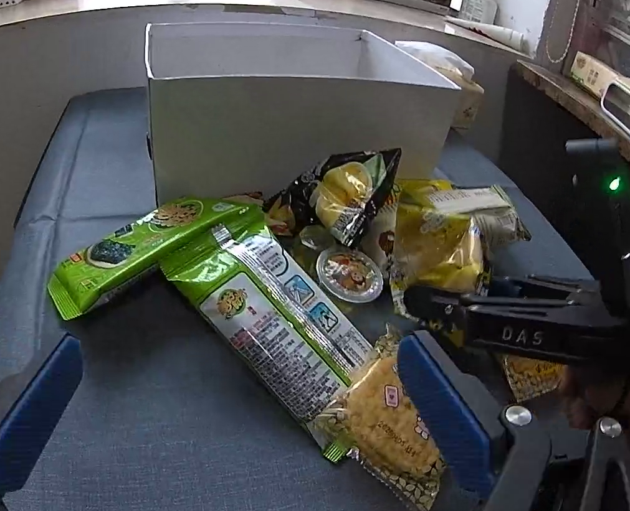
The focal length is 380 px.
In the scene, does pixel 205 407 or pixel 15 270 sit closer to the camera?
pixel 205 407

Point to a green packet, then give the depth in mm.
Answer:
(282,315), 217 mm

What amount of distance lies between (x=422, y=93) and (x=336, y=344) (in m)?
0.235

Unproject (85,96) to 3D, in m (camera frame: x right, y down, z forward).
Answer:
(-0.331, -0.234, 0.452)

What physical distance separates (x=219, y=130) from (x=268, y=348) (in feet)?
0.554

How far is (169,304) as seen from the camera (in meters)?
0.246

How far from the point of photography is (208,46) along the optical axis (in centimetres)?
39.6

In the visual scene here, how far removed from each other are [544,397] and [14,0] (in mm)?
1005

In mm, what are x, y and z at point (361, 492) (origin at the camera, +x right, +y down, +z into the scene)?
(32, 133, 185)

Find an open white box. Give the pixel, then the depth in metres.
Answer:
(298, 122), 0.295 metres

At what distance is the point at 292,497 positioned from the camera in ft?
0.579

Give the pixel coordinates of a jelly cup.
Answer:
(349, 273)

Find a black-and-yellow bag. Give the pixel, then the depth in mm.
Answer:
(343, 190), 277 mm

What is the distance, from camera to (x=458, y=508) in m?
0.184

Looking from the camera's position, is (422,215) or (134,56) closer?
(422,215)

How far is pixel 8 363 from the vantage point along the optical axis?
0.586 feet

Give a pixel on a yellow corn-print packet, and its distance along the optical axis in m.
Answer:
(393,420), 0.196 m

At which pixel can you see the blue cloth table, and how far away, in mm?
[138,420], 185 mm

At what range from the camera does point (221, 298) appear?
0.675 ft

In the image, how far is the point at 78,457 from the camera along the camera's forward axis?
15.8 cm

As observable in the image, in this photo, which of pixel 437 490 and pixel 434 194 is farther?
pixel 434 194

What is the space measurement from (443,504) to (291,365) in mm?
130

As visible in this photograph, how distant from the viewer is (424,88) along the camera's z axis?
12.37 inches
